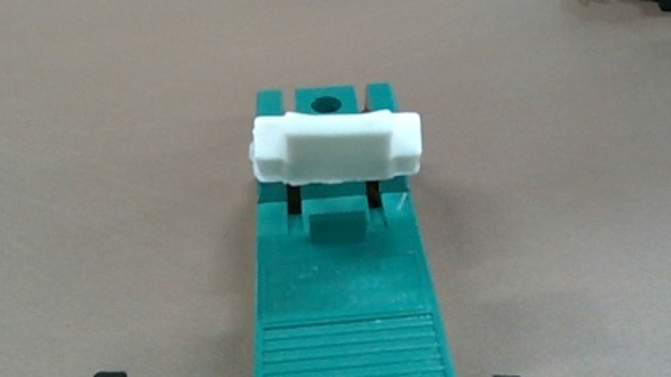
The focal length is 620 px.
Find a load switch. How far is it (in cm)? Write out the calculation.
Pixel: (353, 313)
Opposite edges: (257, 297), (432, 286)
Size in pixels = √((432 - 257)² + (297 - 286)²) = 175 px
True size ≈ 4.2 cm
Distance from the camera = focal length × true size / size in pixels = 620 × 4.2 / 175 = 14.9 cm
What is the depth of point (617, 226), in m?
0.207
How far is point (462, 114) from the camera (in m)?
0.260
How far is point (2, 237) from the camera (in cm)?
21.1
